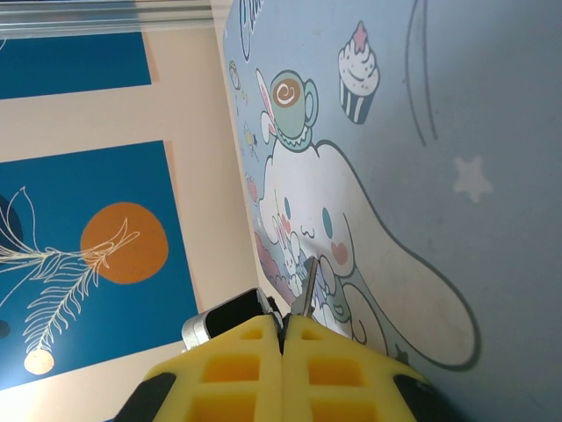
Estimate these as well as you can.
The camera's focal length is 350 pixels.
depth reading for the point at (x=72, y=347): 673mm
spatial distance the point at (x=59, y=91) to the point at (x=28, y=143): 110mm
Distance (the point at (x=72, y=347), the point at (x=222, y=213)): 395mm
